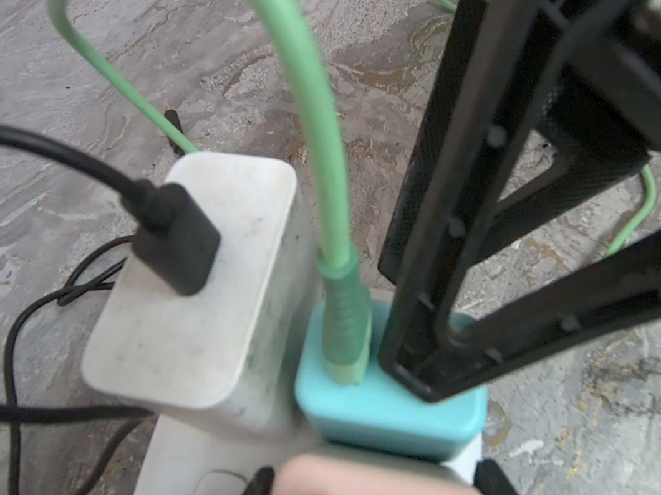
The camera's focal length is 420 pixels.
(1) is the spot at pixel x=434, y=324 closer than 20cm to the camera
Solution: Yes.
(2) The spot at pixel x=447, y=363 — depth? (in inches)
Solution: 3.2in.
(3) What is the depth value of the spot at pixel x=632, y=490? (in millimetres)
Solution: 134mm.
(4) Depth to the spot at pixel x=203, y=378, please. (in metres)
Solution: 0.079m.
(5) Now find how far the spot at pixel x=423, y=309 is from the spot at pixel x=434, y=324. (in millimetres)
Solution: 3mm.
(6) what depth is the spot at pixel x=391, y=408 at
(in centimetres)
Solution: 8.5cm.
